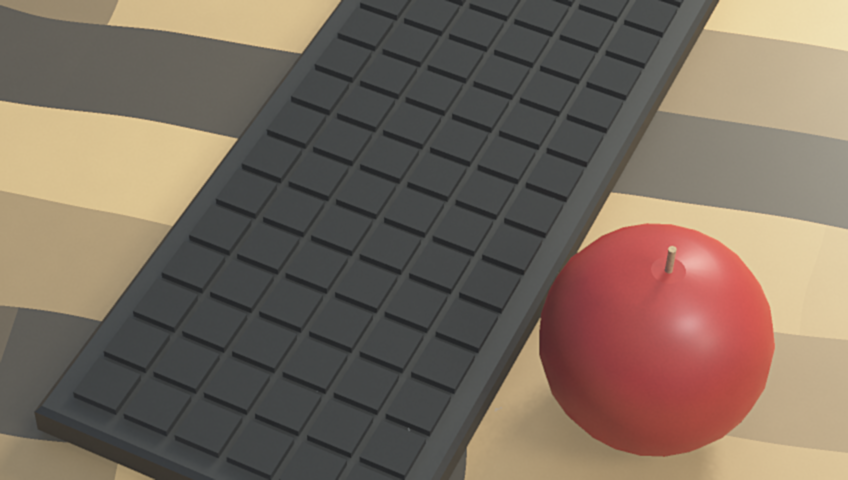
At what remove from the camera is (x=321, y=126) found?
0.758 meters

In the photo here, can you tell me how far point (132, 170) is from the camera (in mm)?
761

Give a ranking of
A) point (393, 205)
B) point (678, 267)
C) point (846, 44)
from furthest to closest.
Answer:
point (846, 44) > point (393, 205) > point (678, 267)

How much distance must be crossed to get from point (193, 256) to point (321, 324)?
5.4 cm

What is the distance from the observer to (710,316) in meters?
0.638

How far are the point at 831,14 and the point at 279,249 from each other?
0.258 metres

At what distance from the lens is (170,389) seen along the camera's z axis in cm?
67.5

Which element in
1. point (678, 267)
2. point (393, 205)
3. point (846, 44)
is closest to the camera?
point (678, 267)

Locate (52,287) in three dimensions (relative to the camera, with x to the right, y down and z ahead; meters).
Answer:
(-0.130, 0.017, 0.723)

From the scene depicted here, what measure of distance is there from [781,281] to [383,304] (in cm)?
14.4

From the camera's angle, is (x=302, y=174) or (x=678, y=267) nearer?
(x=678, y=267)

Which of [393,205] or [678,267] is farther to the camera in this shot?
[393,205]

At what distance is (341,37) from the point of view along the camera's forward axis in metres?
0.788

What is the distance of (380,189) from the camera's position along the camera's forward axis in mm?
735

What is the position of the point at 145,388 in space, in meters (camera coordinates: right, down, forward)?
(-0.091, 0.049, 0.675)

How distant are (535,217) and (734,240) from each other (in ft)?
0.248

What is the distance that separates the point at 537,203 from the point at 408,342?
0.256ft

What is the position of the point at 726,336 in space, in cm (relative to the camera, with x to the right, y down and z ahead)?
(9.4, 3.0, 63.9)

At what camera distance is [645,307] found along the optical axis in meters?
0.637

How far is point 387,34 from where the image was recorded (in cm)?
79.1

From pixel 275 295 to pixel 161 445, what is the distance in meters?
0.069

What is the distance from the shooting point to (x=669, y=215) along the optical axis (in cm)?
75.3
